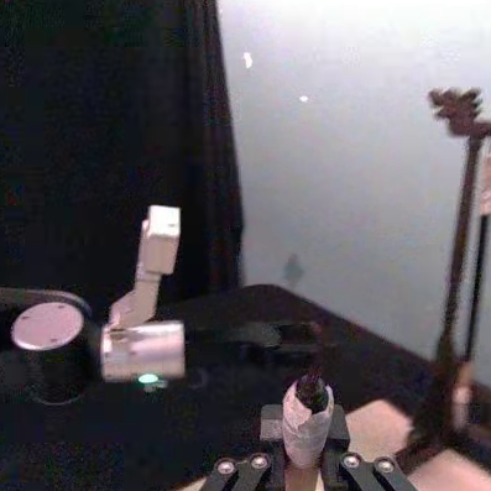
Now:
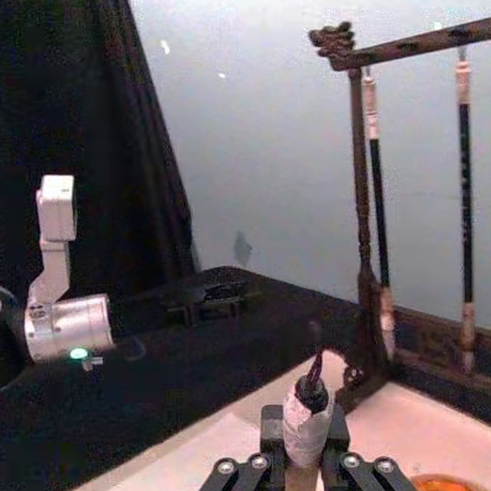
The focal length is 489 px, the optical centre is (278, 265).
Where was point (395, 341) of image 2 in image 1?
[467, 415]
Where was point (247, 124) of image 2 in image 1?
[323, 152]
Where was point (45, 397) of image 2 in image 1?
[93, 402]
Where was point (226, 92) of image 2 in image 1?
[306, 116]
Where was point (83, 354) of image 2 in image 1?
[153, 379]
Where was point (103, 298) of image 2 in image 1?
[180, 327]
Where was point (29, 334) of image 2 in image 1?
[105, 354]
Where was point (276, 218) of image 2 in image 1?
[337, 249]
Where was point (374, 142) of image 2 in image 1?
[485, 218]
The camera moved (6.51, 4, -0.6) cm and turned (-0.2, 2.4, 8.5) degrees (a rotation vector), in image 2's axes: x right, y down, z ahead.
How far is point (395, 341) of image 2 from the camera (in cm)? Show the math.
Match in image 1: (467, 415)
Lens distortion: small
Corrected for the turn = (467, 415) rotated by (0.2, -2.4, -8.5) degrees = (463, 383)
Shift in x = 463 - 395 = 68 px
Pixels from centre = 463 - 278 = 185 px
Depth = (focal length * move right - pixels from centre * move ahead) / shift = (489 * 6.51 - 185 * (-0.6)) / 68 = (3183.39 - (-111)) / 68 = 3294.39 / 68 = 48.4 cm
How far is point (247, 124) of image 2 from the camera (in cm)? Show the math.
Match in image 1: (323, 152)
Lens distortion: small
Corrected for the turn = (323, 152) rotated by (0.2, -2.4, -8.5) degrees = (285, 147)
Shift in x = 285 - 247 = 38 px
Pixels from centre = 285 - 278 = 7 px
Depth = (focal length * move right - pixels from centre * move ahead) / shift = (489 * 6.51 - 7 * (-0.6)) / 38 = (3183.39 - (-4.2)) / 38 = 3187.59 / 38 = 83.9 cm
